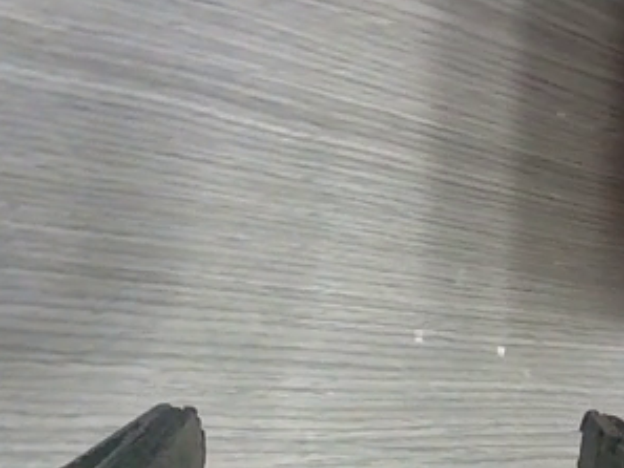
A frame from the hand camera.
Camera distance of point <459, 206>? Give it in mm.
approx. 246 millimetres
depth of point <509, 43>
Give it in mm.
approx. 247 millimetres
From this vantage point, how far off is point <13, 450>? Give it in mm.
approx. 192 millimetres
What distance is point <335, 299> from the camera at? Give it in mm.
approx. 229 millimetres
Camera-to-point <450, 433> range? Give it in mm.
approx. 256 millimetres
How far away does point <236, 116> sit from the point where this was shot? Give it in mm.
approx. 209 millimetres
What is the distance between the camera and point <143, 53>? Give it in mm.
approx. 197 millimetres
